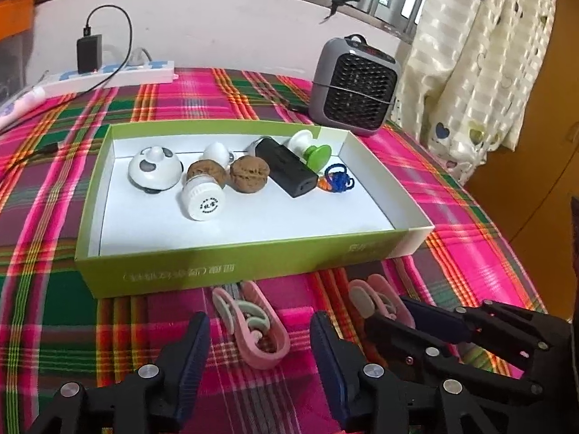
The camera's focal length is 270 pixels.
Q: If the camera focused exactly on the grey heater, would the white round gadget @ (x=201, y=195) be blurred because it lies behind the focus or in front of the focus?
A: in front of the focus
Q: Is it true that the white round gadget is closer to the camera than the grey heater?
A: yes
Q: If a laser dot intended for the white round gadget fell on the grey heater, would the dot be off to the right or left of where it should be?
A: right
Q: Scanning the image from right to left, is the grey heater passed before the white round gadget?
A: yes
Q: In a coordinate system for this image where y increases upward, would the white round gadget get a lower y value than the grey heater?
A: yes
